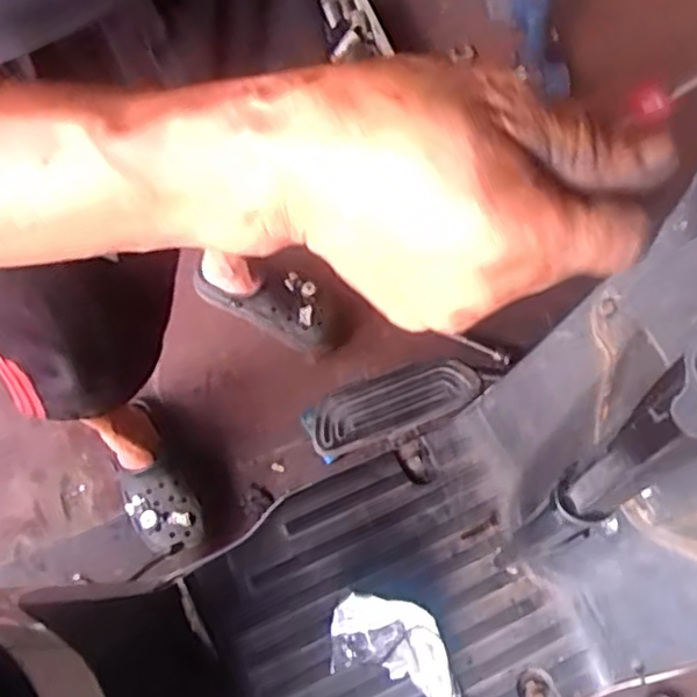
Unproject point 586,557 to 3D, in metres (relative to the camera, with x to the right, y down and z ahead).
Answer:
(0.223, 0.197, 0.691)

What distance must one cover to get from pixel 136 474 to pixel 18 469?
19.1 cm

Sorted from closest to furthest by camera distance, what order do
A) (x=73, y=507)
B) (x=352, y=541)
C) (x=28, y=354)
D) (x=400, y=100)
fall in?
1. (x=400, y=100)
2. (x=28, y=354)
3. (x=352, y=541)
4. (x=73, y=507)

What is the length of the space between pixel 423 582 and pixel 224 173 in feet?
1.960

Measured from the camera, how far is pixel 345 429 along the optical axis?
0.837 m

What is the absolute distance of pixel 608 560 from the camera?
2.183 feet

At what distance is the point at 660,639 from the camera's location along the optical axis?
0.674 m

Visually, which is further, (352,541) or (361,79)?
(352,541)

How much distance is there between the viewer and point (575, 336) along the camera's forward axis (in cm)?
67.1

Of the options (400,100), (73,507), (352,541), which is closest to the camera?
(400,100)

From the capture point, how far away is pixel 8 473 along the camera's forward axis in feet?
3.579

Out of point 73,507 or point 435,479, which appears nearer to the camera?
point 435,479

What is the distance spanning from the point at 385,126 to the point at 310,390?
37.74 inches

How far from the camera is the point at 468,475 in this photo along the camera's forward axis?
81.8 centimetres

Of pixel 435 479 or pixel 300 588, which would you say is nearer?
pixel 300 588

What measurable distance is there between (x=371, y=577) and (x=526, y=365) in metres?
0.256

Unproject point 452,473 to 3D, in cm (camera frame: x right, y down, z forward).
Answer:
(11.5, 13.8, 82.1)

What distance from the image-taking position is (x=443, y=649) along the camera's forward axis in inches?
28.41

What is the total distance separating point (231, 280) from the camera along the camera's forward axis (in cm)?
112.7

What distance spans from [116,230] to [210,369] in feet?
3.034

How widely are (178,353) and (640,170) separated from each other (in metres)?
1.007

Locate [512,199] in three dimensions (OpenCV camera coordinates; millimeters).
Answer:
(45, -40, 209)

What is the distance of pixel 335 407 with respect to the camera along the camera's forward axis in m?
0.851
